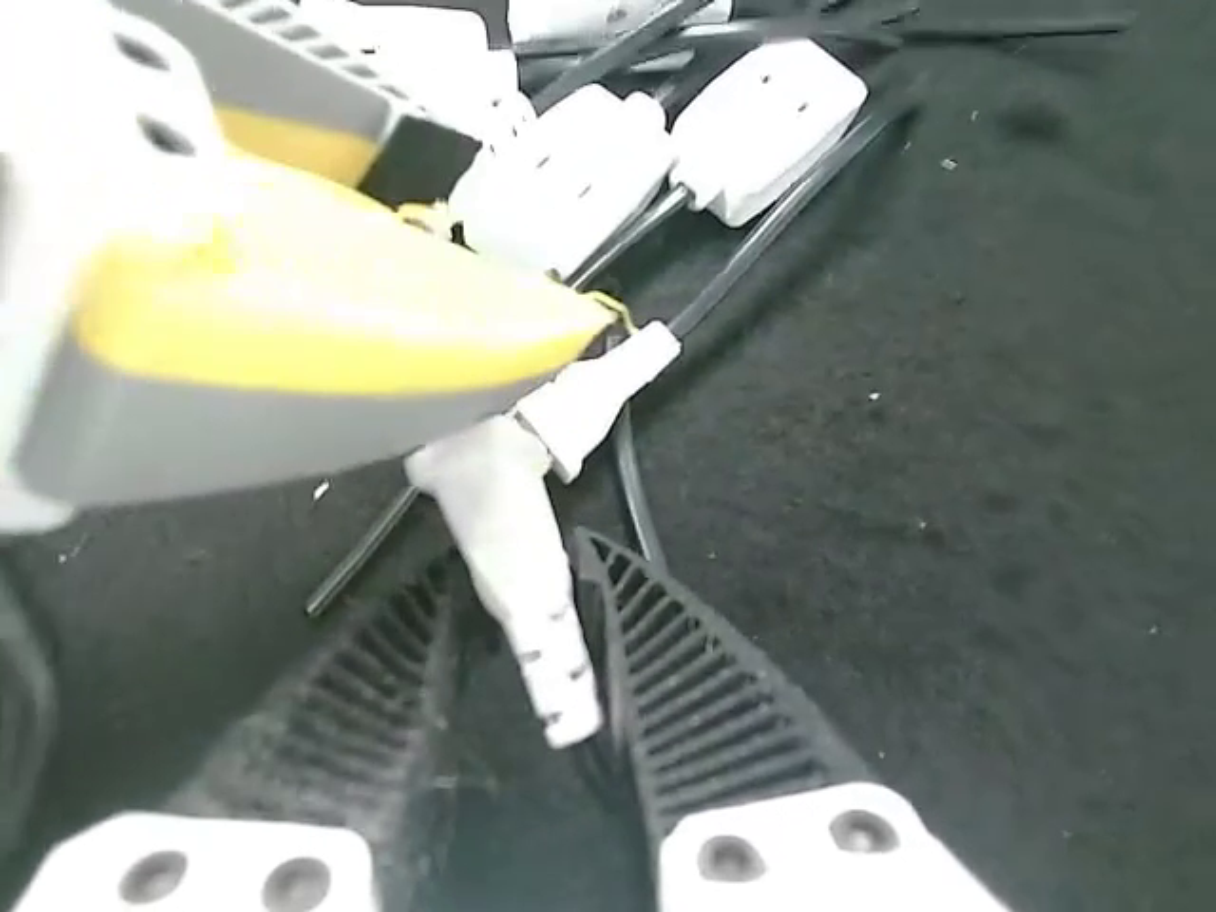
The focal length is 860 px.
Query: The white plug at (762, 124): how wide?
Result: 3 centimetres
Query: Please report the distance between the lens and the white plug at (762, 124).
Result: 21 centimetres
